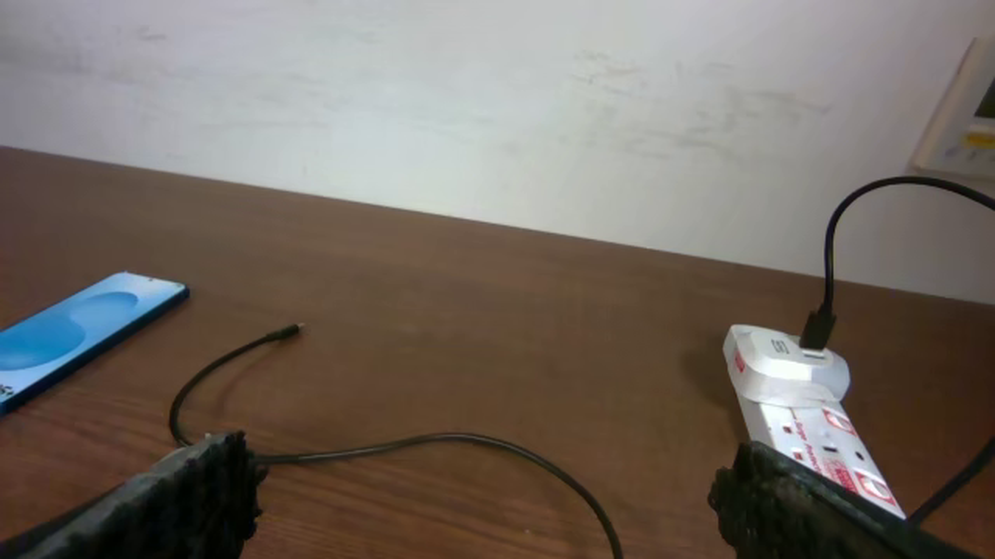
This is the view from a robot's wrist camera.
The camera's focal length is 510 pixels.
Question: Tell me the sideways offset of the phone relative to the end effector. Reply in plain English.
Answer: Close to 314 millimeters to the left.

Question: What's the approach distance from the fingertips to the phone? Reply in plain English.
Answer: Roughly 227 millimeters ahead of the tips.

